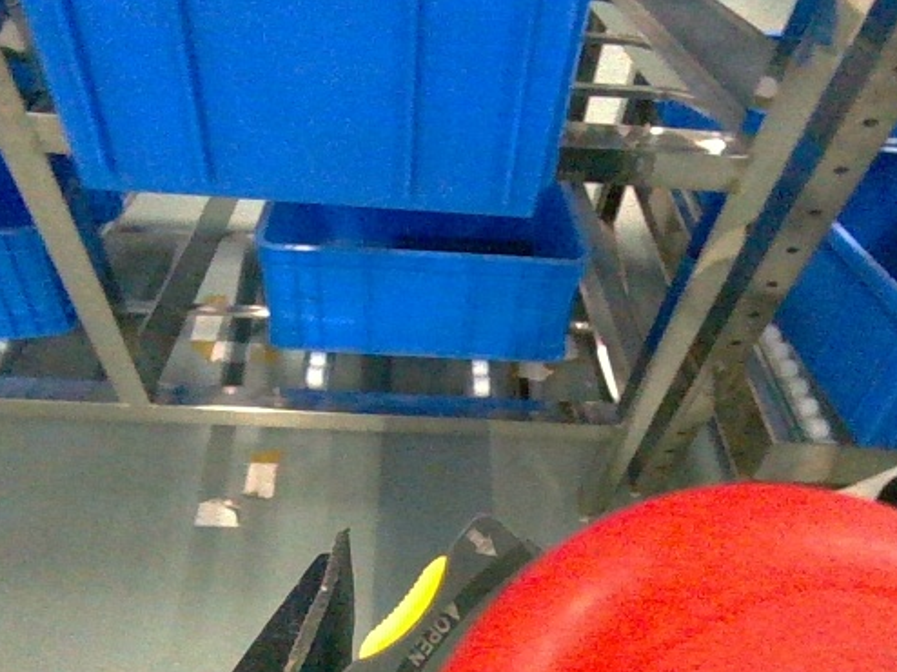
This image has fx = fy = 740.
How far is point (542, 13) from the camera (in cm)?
42.5
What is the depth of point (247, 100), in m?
0.459
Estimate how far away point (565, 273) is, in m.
0.930
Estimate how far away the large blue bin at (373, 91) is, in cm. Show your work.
Physical size ≈ 32.2 cm
Edges: (53, 91), (567, 91)
Apparent size = 567 − 53 = 514 px
Distance from the camera = focal length × physical size ÷ apparent size = 740 × 32.2 ÷ 514 = 46.4 cm
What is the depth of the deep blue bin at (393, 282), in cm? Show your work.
Physical size ≈ 40.4 cm
Edges: (266, 291), (582, 270)
Apparent size = √((582 − 266)² + (291 − 270)²) = 317 px
Distance from the camera = focal length × physical size ÷ apparent size = 740 × 40.4 ÷ 317 = 94.3 cm
